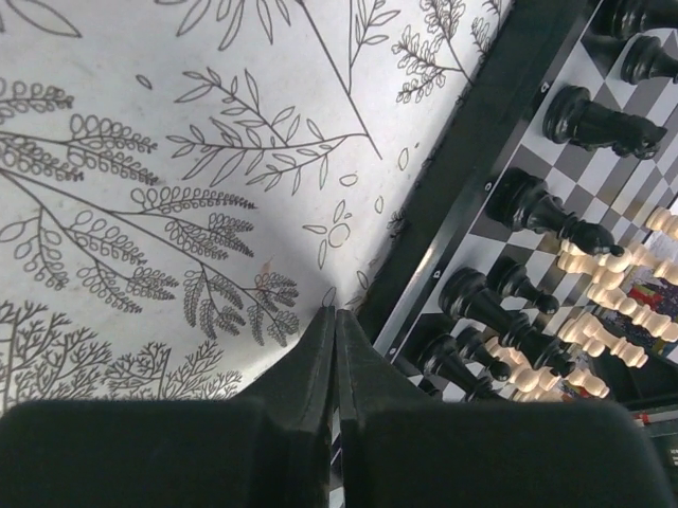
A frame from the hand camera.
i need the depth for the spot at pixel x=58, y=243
Approximately 84 millimetres
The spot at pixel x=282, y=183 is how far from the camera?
Approximately 110 millimetres
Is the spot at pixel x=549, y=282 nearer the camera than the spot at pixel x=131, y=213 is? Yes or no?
No
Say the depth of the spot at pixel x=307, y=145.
Approximately 109 millimetres
